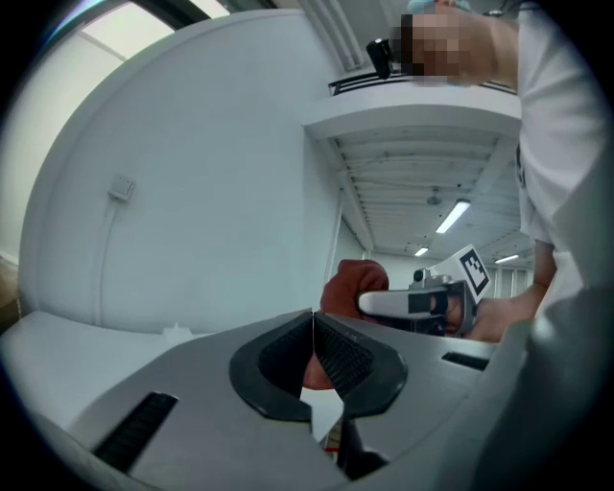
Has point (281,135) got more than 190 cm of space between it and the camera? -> No
